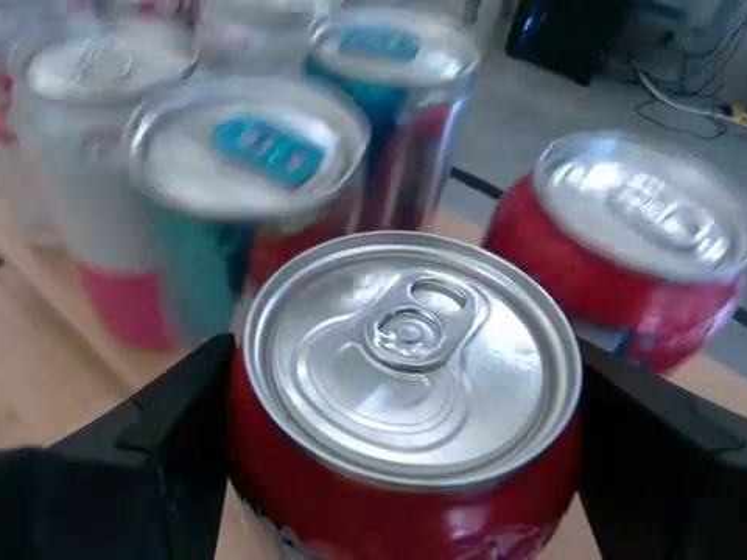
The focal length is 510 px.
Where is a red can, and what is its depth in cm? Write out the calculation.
Location: (408, 378)
Edge pixels: (231, 395), (578, 395)
Apparent size = 578 − 231 = 347 px
Actual size ≈ 5.5 cm
Depth = focal length × actual size ÷ apparent size = 510 × 5.5 ÷ 347 = 8.1 cm
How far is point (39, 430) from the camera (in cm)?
24.6
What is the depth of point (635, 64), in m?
2.148
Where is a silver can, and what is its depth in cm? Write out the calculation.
Location: (249, 142)
Edge pixels: (150, 224), (360, 166)
Apparent size = √((360 − 150)² + (224 − 166)²) = 218 px
Actual size ≈ 5.0 cm
Depth = focal length × actual size ÷ apparent size = 510 × 5.0 ÷ 218 = 11.7 cm
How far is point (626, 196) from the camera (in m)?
0.151
